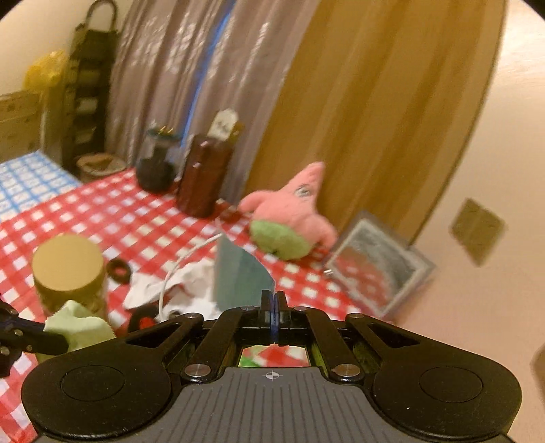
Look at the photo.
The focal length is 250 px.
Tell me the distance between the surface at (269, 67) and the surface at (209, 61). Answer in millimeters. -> about 411 millimetres
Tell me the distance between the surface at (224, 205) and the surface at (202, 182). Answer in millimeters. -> about 149 millimetres
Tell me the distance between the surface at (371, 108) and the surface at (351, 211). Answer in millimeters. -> about 278 millimetres
